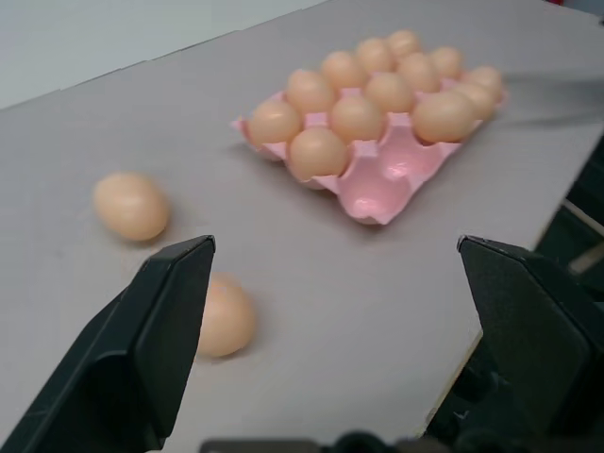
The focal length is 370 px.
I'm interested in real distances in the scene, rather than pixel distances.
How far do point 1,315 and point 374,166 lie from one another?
23.4 centimetres

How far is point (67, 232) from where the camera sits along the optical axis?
0.742 ft

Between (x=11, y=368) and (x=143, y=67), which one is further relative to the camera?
(x=143, y=67)

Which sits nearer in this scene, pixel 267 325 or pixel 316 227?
pixel 267 325

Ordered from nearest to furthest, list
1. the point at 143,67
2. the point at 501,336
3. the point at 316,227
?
1. the point at 501,336
2. the point at 316,227
3. the point at 143,67

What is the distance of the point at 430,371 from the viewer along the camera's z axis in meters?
0.195

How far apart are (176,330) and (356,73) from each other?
0.935 feet

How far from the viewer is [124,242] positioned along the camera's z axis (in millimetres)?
226

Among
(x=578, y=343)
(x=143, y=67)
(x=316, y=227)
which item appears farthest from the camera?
(x=143, y=67)

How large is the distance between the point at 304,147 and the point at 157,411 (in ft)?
0.644

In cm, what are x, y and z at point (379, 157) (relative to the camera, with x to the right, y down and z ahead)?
(5.7, -5.2, 27.4)

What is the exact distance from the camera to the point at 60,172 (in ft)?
0.846

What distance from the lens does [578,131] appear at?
0.363 meters

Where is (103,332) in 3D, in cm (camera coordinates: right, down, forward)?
(-3.3, 1.7, 6.1)

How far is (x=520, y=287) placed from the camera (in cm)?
7.7

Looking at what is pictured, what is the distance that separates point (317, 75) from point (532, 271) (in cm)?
25.2

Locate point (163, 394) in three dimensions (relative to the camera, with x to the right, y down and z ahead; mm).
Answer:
(-25, 31, 68)

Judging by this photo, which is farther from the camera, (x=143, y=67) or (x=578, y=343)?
(x=143, y=67)

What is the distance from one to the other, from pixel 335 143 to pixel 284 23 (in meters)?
0.298

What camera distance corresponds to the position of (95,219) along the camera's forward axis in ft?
0.771

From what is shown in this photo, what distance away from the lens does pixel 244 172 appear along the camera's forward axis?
279mm

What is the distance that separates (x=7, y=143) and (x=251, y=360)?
24.7 cm

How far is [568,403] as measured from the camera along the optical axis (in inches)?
2.49
